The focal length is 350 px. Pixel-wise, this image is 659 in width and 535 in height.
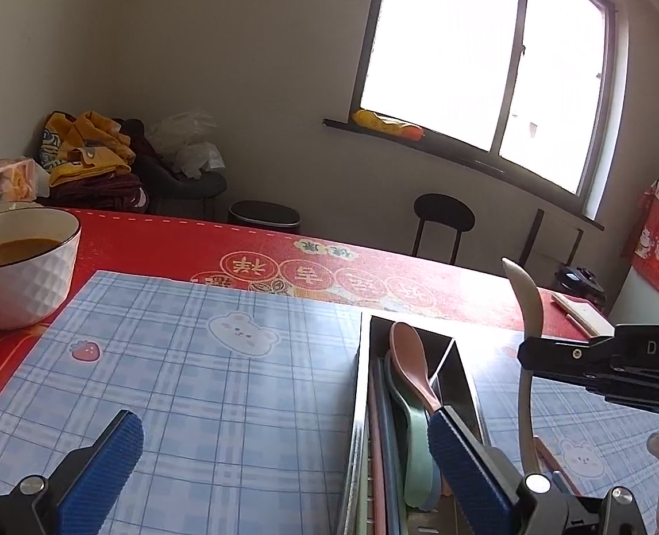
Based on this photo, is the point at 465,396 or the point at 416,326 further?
the point at 416,326

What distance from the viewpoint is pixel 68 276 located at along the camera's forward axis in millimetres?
253

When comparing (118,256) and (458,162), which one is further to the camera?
(458,162)

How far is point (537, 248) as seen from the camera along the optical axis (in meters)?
1.494

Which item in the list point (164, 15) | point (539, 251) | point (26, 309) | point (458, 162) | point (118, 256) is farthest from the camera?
point (539, 251)

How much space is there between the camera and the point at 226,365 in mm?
258

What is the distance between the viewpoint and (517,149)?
145.3 centimetres

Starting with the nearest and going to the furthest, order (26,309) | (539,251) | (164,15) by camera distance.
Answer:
(26,309) → (164,15) → (539,251)

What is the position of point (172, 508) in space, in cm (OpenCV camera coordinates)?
(-8.0, 12.6, 14.0)

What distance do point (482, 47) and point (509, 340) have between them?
141.4 centimetres

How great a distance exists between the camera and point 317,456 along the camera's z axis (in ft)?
0.663

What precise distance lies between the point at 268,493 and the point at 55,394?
16.1cm

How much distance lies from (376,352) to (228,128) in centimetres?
105.4

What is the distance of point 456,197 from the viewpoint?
134.3cm

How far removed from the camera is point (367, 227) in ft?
4.357

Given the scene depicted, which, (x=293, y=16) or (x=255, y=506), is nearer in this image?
(x=255, y=506)

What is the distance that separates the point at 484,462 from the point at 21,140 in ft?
3.108

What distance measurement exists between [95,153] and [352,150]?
2.764ft

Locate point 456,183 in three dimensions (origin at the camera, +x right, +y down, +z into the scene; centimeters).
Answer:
(50.7, -33.8, 132.2)

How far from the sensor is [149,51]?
94.5 centimetres

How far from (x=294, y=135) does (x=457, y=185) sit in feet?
2.141

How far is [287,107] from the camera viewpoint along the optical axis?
1.123 metres

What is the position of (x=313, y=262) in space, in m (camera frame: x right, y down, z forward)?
(-0.021, -0.007, 0.485)
